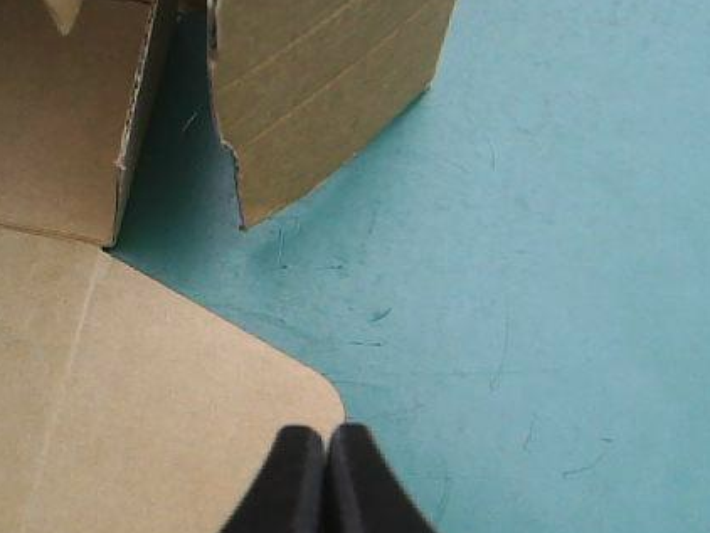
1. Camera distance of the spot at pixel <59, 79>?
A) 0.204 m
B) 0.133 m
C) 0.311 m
C
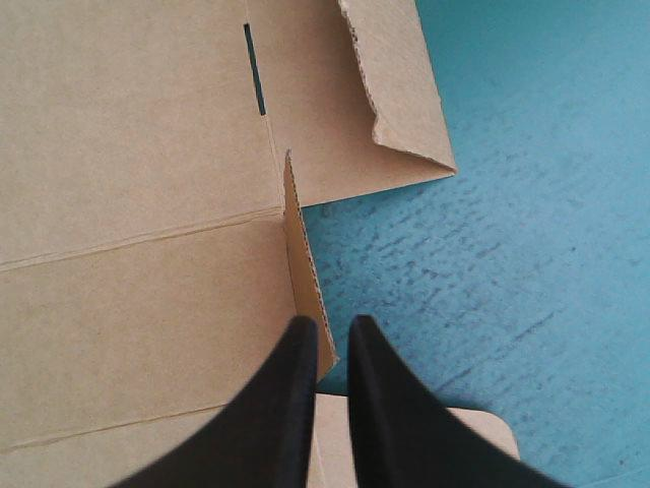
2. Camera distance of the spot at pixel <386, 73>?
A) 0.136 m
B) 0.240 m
B
